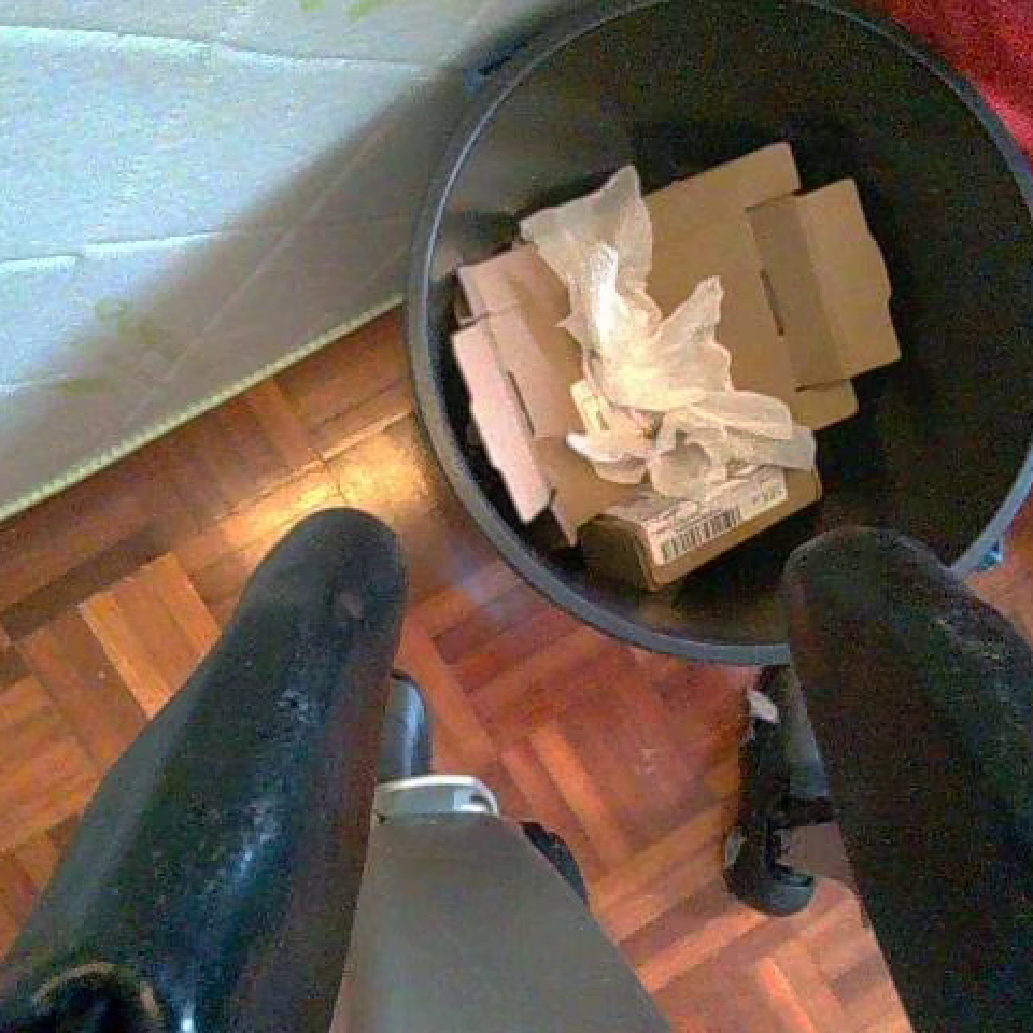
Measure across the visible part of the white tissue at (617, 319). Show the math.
Real size: about 16.6 cm
Endpoints: (551, 209), (717, 483)
Size in the image = sqrt((717 - 551)^2 + (483 - 209)^2) = 320 px
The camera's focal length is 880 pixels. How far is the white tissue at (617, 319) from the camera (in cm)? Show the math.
Distance from the camera = focal length * real size / size in the image = 880 * 16.6 / 320 = 45.7 cm
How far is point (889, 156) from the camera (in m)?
0.42
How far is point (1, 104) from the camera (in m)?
0.23
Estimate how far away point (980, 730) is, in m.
0.07
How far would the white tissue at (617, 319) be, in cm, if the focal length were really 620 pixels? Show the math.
Distance from the camera = focal length * real size / size in the image = 620 * 16.6 / 320 = 32.2 cm
